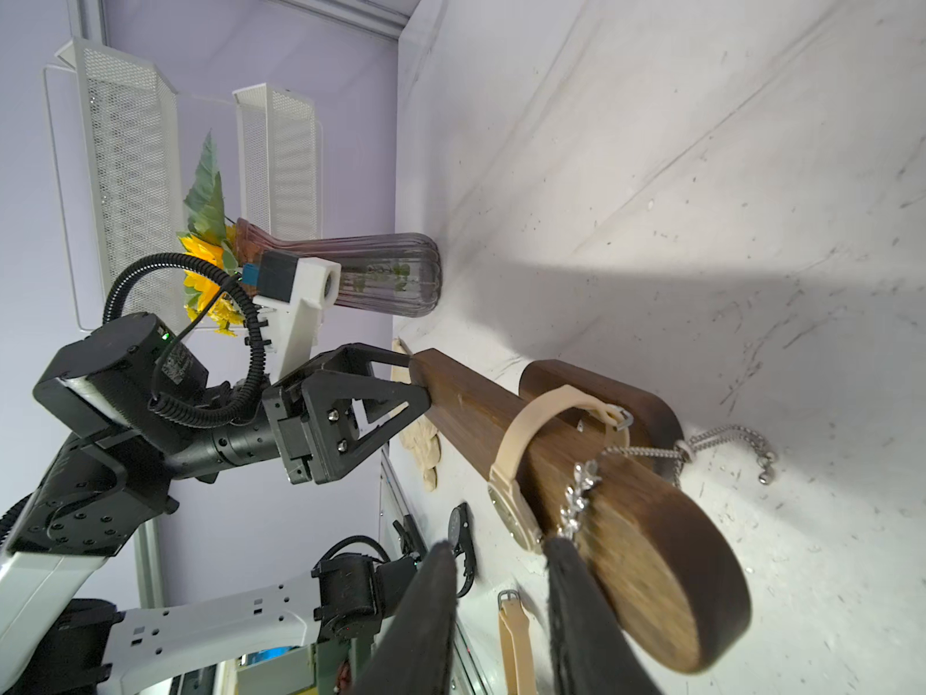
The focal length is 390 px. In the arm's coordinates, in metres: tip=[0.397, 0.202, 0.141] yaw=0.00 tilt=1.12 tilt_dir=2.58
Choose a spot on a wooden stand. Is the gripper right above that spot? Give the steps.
Wooden stand: at (656, 551)
Going straight down, the gripper lands at: (624, 525)
Offset right in the picture ≈ 0.011 m
Offset up in the picture ≈ -0.002 m
Picture right, in the arm's axes = (cos(yaw), sin(yaw)) = (cos(0.00), sin(0.00)) = (1.000, 0.000)
Picture up, in the arm's axes = (-sin(yaw), cos(yaw)) = (0.000, 1.000)
Move = offset right × picture right + offset up × picture up = 0.011 × (1.000, 0.000) + (-0.002) × (0.000, 1.000) = (0.011, -0.002) m
Goal = tip + move = (0.397, 0.202) + (0.011, -0.002) = (0.408, 0.200) m
Distance to move = √(0.011² + (-0.002)²) = 0.011 m
Lined up (within 0.02 m)? 0.011 < 0.02, so yes
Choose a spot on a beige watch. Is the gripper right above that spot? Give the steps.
Beige watch: at (559, 399)
Going straight down, the gripper lands at: (624, 525)
Offset right in the picture ≈ -0.051 m
Offset up in the picture ≈ 0.030 m
Picture right, in the arm's axes = (cos(yaw), sin(yaw)) = (cos(0.00), sin(0.00)) = (1.000, 0.000)
Picture up, in the arm's axes = (-sin(yaw), cos(yaw)) = (0.000, 1.000)
Move = offset right × picture right + offset up × picture up = -0.051 × (1.000, 0.000) + 0.030 × (0.000, 1.000) = (-0.051, 0.030) m
Goal = tip + move = (0.397, 0.202) + (-0.051, 0.030) = (0.346, 0.232) m
Distance to move = √((-0.051)² + 0.030²) = 0.059 m
Lined up (within 0.02 m)? 0.059 ≥ 0.02, so no
